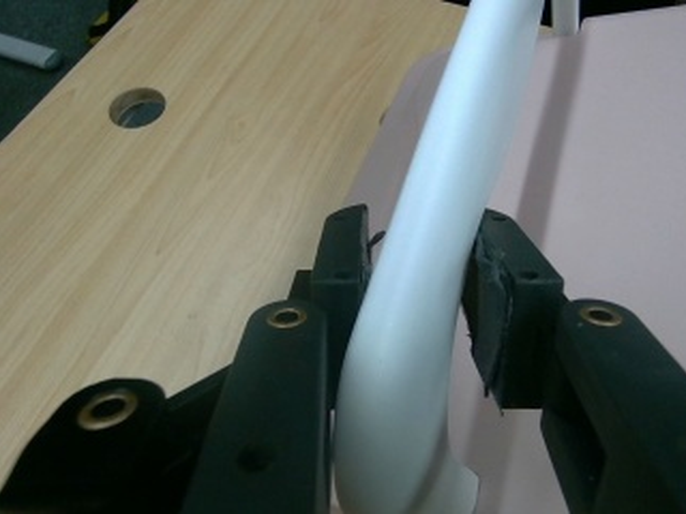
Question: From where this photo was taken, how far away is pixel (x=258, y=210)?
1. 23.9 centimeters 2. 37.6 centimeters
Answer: 2. 37.6 centimeters

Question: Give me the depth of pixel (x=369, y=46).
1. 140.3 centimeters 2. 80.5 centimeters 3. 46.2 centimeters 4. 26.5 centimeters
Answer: 3. 46.2 centimeters

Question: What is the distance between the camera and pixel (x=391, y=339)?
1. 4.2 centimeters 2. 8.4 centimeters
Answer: 2. 8.4 centimeters

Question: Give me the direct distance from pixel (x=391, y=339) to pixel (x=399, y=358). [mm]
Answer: 4 millimeters

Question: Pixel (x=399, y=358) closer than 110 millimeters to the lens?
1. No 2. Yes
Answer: 2. Yes

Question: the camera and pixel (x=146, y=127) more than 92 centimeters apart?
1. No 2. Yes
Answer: 1. No

